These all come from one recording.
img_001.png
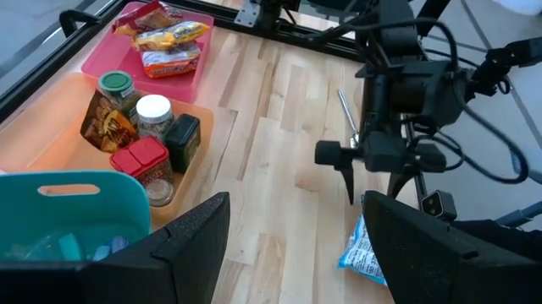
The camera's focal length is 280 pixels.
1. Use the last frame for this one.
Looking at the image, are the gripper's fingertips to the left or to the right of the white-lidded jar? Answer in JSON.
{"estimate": "right"}
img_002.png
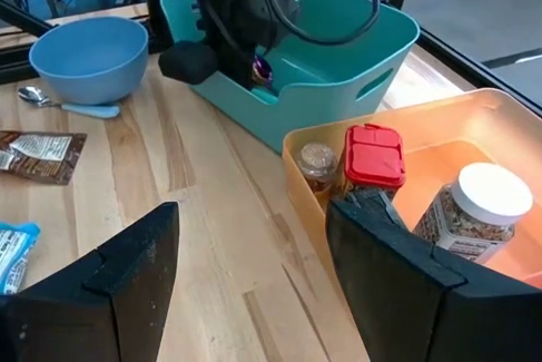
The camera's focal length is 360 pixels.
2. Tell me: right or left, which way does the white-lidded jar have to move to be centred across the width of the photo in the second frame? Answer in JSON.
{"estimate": "left"}
